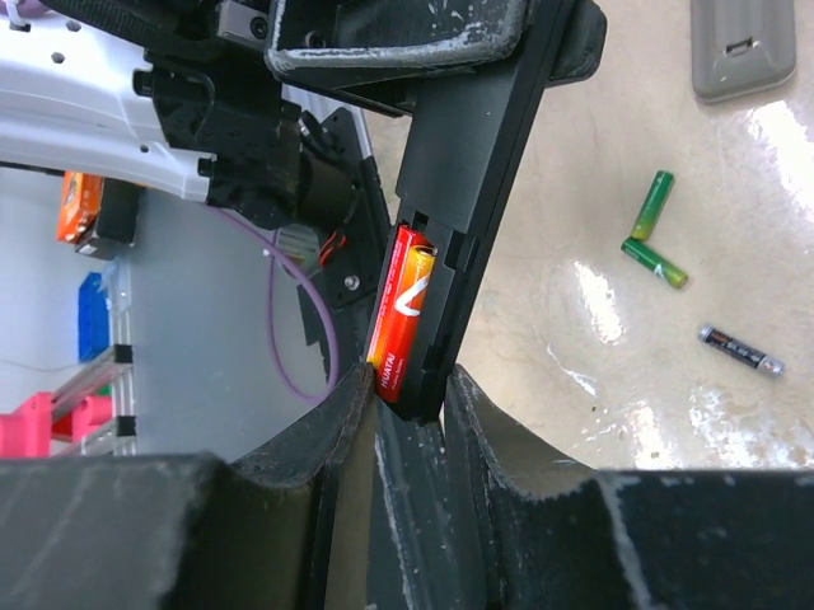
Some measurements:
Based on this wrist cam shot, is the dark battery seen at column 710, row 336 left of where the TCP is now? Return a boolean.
false

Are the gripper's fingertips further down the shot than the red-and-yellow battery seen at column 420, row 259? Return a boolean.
true

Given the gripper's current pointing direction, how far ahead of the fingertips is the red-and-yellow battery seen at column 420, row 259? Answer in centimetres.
0.8 cm

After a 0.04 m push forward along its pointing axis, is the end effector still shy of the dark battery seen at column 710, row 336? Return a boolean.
true

